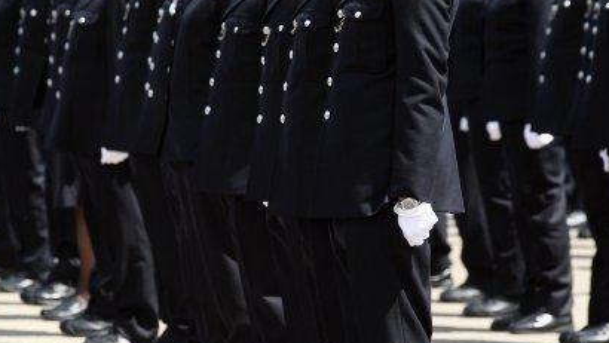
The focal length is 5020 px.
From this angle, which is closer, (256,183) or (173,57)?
(256,183)

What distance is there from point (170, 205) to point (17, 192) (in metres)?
6.80

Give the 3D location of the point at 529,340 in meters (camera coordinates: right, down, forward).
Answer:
(1.05, 0.79, 23.42)

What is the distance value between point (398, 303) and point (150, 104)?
5180mm

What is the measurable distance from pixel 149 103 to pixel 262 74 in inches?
130

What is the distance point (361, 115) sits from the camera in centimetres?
1435

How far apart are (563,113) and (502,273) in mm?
3027

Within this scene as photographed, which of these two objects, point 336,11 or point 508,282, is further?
point 508,282

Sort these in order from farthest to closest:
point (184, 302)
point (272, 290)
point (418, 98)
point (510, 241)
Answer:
1. point (510, 241)
2. point (184, 302)
3. point (272, 290)
4. point (418, 98)

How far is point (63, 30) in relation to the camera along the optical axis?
23.4 metres

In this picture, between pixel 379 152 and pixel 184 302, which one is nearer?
pixel 379 152

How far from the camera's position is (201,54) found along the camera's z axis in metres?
18.6

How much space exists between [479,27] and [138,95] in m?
4.99

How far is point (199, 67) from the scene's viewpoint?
61.1 ft

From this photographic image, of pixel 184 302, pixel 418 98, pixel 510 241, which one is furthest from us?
pixel 510 241

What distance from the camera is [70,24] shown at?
22.8 meters

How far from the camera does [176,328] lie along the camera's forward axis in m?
20.9

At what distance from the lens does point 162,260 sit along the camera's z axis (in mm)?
20573

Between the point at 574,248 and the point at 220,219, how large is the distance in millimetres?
13067

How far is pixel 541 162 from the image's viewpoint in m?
24.0

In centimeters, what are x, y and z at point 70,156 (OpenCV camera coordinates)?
(-113, -7, 2416)

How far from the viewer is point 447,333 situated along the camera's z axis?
2379 centimetres

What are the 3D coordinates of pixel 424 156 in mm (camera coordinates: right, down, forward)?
(336, -42, 14114)
